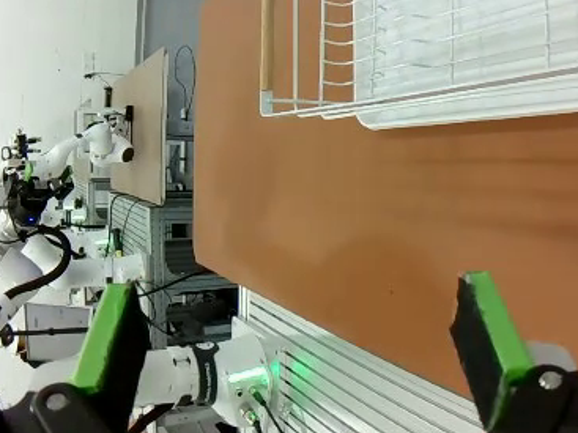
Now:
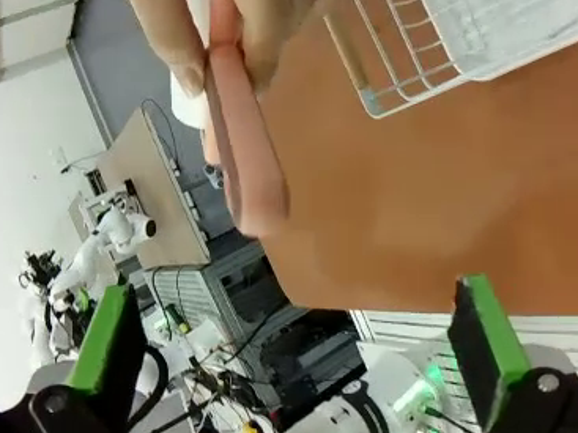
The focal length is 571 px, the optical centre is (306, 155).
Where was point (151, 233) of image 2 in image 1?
[126, 159]
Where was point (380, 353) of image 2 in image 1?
[245, 332]
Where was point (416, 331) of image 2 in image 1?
[278, 325]
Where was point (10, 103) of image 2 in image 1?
out of view
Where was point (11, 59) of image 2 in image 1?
out of view
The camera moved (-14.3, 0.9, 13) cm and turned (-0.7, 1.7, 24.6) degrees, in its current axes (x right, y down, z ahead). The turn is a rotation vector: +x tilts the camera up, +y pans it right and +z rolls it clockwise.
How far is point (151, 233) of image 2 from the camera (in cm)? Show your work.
Same point in image 1: (126, 159)
Lens distortion: too large to triangulate
Depth ≈ 217.8 cm
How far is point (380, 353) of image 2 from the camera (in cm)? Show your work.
Same point in image 1: (245, 332)
Lens distortion: too large to triangulate
Depth ≈ 106.9 cm
